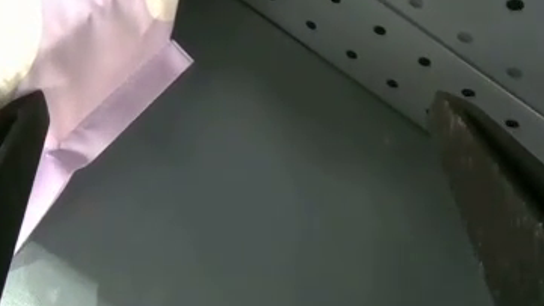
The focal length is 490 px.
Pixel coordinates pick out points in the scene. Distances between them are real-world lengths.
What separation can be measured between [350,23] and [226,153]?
78 mm

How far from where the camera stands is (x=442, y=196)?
259 millimetres

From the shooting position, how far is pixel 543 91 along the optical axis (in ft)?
0.687

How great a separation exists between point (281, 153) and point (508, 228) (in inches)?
5.39

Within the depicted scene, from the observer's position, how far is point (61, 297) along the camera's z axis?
0.594ft

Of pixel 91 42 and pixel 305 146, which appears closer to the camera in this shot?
pixel 91 42

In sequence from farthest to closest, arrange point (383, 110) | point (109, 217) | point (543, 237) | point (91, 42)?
point (383, 110) → point (109, 217) → point (91, 42) → point (543, 237)

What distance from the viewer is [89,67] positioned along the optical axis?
0.432 feet

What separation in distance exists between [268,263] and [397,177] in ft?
0.258

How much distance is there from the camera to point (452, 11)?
0.198 metres

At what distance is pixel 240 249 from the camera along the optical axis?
211 millimetres

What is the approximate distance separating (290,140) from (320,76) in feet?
0.120

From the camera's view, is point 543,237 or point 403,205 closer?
point 543,237

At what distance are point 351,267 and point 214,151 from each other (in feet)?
0.261

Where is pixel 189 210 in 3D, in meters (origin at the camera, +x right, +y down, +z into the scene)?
(-0.035, 0.024, 0.206)

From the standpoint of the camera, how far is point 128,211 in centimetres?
19.6

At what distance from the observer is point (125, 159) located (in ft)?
0.659

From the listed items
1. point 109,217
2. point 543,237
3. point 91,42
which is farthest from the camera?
point 109,217

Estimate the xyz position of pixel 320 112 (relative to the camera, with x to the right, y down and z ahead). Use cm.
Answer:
(2.2, -2.0, 24.2)

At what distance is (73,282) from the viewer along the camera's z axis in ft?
0.601

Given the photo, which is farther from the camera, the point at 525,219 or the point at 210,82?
the point at 210,82

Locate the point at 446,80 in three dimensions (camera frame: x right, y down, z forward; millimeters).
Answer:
(73, -31, 225)

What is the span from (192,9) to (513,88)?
14.0 cm
